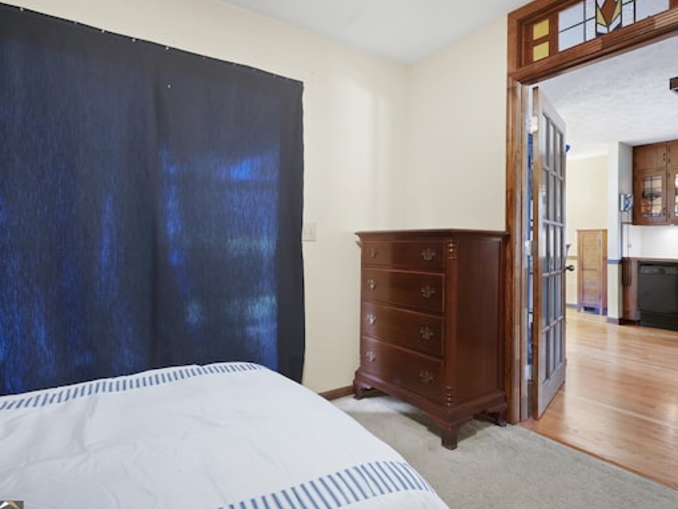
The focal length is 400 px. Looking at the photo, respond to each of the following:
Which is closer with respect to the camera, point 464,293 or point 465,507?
point 465,507

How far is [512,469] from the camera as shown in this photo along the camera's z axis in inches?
76.2

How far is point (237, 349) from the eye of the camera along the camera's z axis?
2.42 m

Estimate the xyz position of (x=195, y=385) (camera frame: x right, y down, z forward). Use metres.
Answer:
(-0.45, 0.41, 1.32)

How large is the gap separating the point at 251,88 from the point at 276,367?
170 cm

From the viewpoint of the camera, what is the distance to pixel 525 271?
8.01 feet

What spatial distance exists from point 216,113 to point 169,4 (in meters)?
0.61

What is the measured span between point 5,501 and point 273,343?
1.82 meters

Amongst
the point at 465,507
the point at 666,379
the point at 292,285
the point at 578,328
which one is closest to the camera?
the point at 465,507

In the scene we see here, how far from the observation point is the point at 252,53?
2.47m

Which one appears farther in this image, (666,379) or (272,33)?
(666,379)

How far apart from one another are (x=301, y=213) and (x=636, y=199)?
552cm

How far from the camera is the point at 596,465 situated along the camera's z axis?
1.95 meters

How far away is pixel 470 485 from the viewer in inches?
71.8

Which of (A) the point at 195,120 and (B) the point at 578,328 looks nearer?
(A) the point at 195,120

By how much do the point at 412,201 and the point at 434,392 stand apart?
57.9 inches

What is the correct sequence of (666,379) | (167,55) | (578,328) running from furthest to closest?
(578,328), (666,379), (167,55)

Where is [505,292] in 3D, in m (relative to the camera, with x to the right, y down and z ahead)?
(1.02, 0.23, 2.41)

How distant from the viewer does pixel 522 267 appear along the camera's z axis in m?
2.42

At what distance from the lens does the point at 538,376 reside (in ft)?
8.08

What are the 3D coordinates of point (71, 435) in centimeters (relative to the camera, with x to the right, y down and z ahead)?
(-62, 42, 99)

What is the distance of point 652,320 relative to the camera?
5.09m

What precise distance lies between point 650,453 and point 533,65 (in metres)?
2.23
